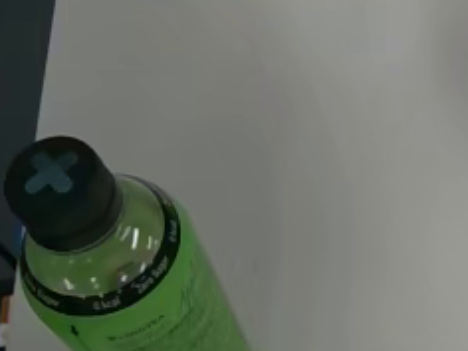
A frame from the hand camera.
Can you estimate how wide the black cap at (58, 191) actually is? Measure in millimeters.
29 mm
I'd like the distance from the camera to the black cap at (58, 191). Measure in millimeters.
232 mm
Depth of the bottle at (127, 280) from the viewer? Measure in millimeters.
259 mm
